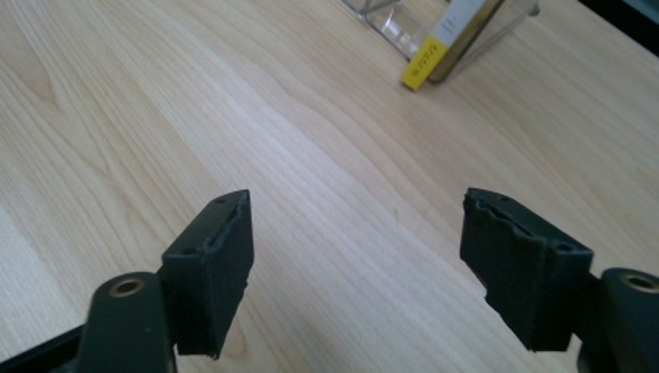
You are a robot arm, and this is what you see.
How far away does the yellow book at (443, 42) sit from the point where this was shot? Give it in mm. about 201 millimetres
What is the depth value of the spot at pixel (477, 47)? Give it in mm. about 281 millimetres
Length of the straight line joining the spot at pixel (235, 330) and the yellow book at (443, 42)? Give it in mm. about 191 millimetres
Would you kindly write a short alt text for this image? Black gripper fingers reach over a pale tabletop, with a clear plastic holder and a yellow-ended item near the top edge.
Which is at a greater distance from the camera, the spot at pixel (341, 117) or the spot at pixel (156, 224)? the spot at pixel (341, 117)
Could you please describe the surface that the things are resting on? They are resting on a light surface with a wood-grain pattern.
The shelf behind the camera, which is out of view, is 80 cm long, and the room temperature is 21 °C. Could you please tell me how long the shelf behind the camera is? The shelf behind the camera is 80 cm long.
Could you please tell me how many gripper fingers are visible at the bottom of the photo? There are two gripper fingers visible.
